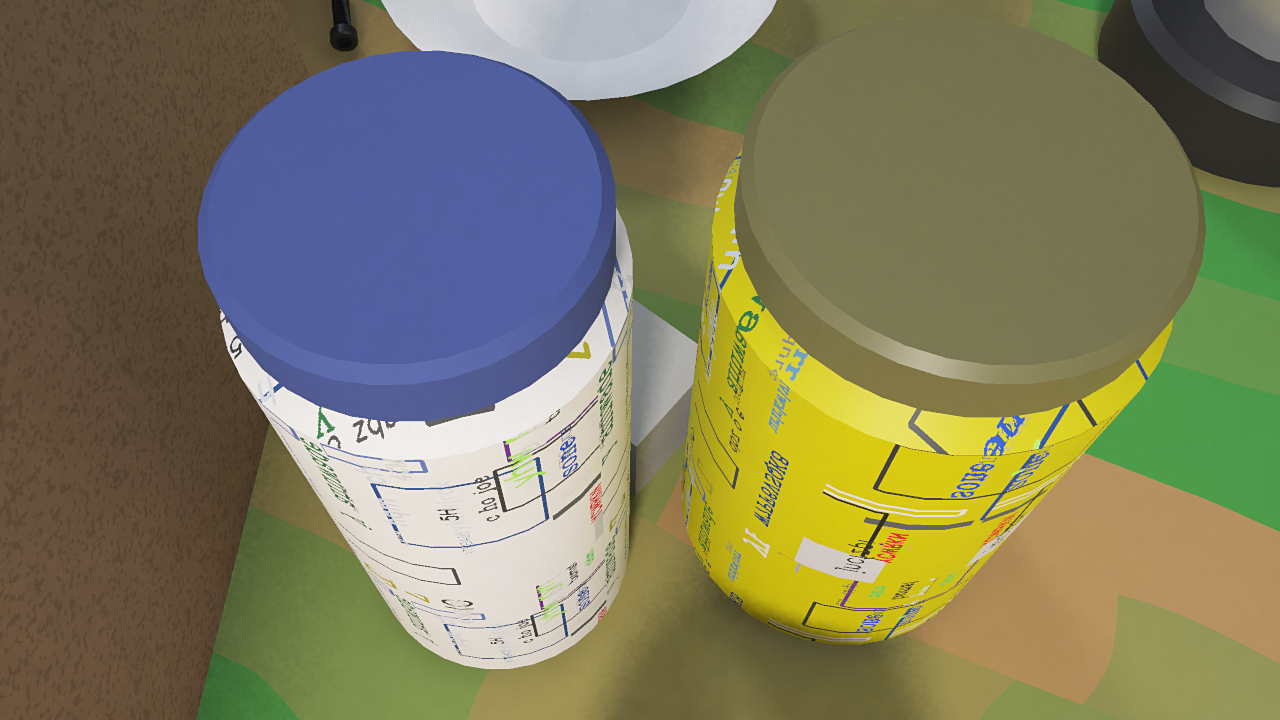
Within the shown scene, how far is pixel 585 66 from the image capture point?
14.31 inches

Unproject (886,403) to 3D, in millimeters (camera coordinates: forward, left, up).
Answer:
(171, -39, -7)

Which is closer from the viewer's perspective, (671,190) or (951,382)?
(951,382)

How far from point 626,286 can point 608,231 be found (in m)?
0.018

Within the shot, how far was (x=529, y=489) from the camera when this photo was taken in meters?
0.177

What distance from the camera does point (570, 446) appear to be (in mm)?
175

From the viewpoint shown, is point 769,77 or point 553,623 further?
point 769,77

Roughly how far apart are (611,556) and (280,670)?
0.308 feet

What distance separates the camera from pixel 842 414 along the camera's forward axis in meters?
0.173

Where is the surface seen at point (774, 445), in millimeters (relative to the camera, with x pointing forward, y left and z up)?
(195, -24, -15)

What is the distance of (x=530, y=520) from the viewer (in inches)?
7.42

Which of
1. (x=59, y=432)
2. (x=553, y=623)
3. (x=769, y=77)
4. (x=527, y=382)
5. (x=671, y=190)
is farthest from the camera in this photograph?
(x=769, y=77)

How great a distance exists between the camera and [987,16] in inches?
15.24

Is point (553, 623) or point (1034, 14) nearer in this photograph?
point (553, 623)

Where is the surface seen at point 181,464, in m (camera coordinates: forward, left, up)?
(0.249, 0.105, -0.024)

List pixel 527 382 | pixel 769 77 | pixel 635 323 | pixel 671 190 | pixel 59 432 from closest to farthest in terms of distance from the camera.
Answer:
pixel 527 382 < pixel 59 432 < pixel 635 323 < pixel 671 190 < pixel 769 77

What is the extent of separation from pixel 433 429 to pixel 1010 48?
117mm

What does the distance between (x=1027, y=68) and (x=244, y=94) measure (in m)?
0.189

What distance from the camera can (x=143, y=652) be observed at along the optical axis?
236 millimetres

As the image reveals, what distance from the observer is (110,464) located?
0.217m

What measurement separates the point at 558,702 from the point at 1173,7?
280mm

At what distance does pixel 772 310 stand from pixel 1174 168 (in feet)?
0.224

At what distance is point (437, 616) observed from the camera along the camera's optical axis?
0.756 feet
